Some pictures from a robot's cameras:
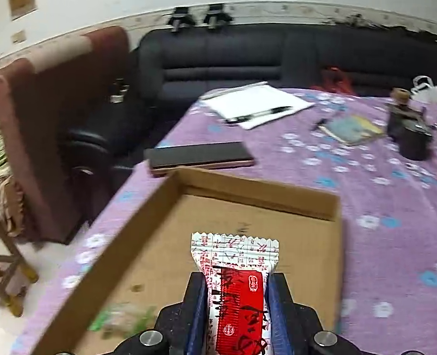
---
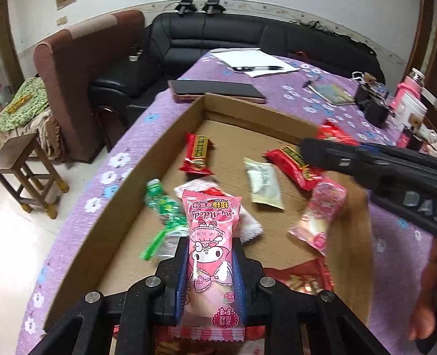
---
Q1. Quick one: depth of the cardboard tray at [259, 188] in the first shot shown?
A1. 344mm.

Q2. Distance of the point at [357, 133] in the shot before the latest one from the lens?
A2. 505mm.

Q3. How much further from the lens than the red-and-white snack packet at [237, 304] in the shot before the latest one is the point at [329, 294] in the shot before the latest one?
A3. 118mm.

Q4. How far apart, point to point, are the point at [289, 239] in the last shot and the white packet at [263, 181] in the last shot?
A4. 56mm.

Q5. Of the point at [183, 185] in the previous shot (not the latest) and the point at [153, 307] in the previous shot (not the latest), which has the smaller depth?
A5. The point at [153, 307] in the previous shot (not the latest).

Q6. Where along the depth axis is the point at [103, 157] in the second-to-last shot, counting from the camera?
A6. 1230mm.

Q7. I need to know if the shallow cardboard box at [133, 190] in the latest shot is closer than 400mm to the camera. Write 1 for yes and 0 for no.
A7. 1

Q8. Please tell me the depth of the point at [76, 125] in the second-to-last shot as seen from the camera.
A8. 1274mm.

